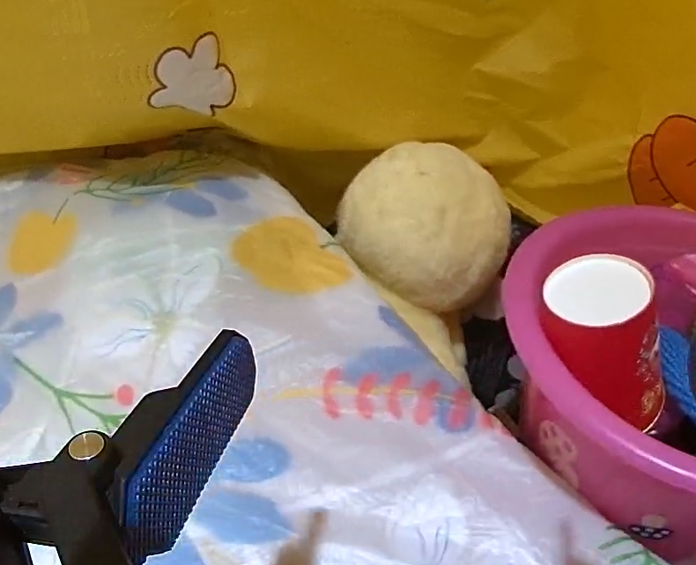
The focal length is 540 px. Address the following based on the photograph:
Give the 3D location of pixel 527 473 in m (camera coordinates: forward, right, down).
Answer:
(0.243, 0.082, 0.097)

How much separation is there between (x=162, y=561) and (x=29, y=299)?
0.630 ft

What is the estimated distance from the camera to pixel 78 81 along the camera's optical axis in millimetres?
308

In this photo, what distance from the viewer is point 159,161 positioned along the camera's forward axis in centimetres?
41.8

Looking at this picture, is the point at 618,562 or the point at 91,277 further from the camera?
the point at 91,277

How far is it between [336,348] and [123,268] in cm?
14.5

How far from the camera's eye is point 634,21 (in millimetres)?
405

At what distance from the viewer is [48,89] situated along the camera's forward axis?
0.310 meters

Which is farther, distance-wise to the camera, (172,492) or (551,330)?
(551,330)

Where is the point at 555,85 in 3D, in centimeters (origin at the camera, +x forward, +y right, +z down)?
(49.0, 20.8, -19.9)

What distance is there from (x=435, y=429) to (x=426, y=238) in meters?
0.165

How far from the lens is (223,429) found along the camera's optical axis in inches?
4.25

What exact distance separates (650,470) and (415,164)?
0.972ft

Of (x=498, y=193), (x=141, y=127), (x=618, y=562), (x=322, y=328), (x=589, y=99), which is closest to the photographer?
(x=618, y=562)

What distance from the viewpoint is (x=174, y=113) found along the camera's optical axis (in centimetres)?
34.9

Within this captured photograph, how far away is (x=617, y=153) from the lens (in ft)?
1.479

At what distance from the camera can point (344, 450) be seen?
256 millimetres

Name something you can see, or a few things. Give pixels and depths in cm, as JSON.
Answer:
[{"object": "cream-coloured ball", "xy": [425, 224], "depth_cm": 38.9}, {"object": "red paper cup", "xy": [605, 330], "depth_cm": 20.4}, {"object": "floral plastic sheet", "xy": [64, 295], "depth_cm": 31.0}]
